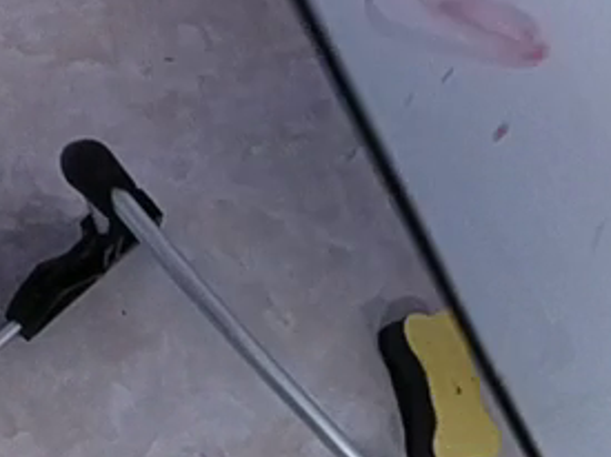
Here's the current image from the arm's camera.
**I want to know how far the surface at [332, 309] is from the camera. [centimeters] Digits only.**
34.4

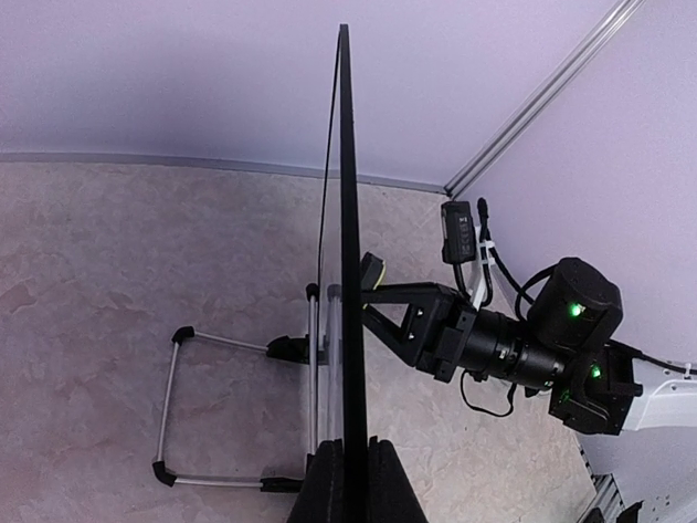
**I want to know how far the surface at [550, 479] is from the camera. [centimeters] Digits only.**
50.6

